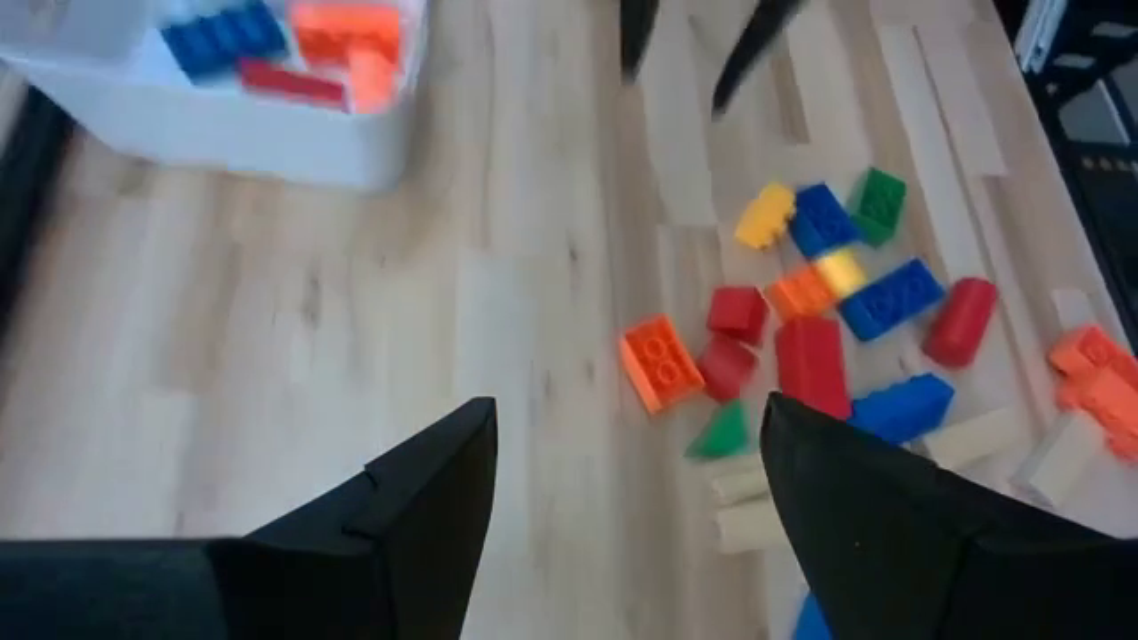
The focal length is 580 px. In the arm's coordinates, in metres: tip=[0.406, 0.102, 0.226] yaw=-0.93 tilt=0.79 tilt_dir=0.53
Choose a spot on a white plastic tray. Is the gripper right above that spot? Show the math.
White plastic tray: pixel (340, 150)
Where the gripper would land: (548, 534)
Error right in the image ≈ -0.122 m
Error up in the image ≈ 0.191 m
Image right, in the arm's axes = (cos(yaw), sin(yaw)) = (cos(-0.93), sin(-0.93)) = (0.598, -0.802)
Image up, in the arm's axes = (-sin(yaw), cos(yaw)) = (0.802, 0.598)
Move = error right × image right + error up × image up = -0.122 × (0.598, -0.802) + 0.191 × (0.802, 0.598) = (0.080, 0.212) m
New position = tip + move = (0.406, 0.102) + (0.080, 0.212) = (0.486, 0.314) m
Distance to move = √(0.080² + 0.212²) = 0.227 m
Lined up (within 0.02 m)? 0.227 ≥ 0.02, so no
